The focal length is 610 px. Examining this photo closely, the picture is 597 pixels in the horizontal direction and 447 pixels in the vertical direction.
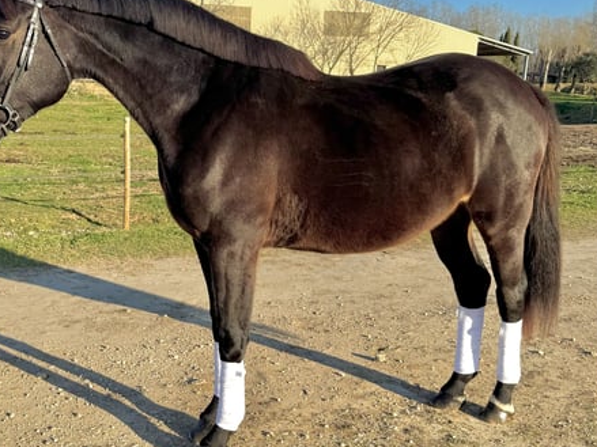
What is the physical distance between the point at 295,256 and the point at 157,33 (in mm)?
4442

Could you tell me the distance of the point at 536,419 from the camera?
357 centimetres

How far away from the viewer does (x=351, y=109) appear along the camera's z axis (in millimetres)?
3117

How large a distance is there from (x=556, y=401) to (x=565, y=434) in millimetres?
405

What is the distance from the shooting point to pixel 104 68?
281 cm

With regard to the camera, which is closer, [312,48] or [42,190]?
[42,190]

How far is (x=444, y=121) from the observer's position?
330 cm

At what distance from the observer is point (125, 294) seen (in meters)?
5.45

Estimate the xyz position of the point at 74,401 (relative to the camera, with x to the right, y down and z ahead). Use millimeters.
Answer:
(-1341, 1065, 3454)

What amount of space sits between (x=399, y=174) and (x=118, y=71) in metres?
1.46

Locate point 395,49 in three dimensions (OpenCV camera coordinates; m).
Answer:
(4.96, -9.16, 33.44)

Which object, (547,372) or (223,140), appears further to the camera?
(547,372)

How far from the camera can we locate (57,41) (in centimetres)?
264

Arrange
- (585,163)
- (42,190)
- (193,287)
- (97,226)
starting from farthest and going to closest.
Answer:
(585,163), (42,190), (97,226), (193,287)

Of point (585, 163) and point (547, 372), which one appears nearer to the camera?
point (547, 372)

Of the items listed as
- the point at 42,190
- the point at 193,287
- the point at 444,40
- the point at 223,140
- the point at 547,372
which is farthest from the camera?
the point at 444,40

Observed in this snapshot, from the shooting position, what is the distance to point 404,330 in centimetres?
489

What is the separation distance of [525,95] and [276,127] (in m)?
1.53

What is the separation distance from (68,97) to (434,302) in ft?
83.8

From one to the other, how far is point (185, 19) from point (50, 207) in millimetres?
6636

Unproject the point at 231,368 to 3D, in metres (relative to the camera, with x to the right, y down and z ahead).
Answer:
(-0.34, 0.73, 3.01)

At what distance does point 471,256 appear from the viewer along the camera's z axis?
387cm

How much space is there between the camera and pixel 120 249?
22.4ft
